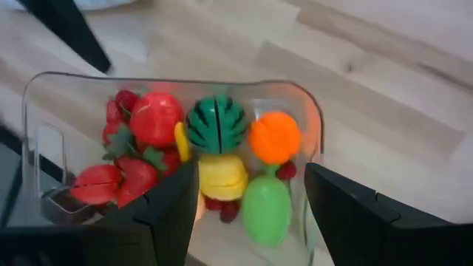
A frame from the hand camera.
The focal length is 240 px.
fingertip-to-tupperware at pixel [310, 104] lateral offset: 0.070 m to the right
the tupperware at pixel [310, 104] offset from the gripper tips along pointing direction: 0.158 m
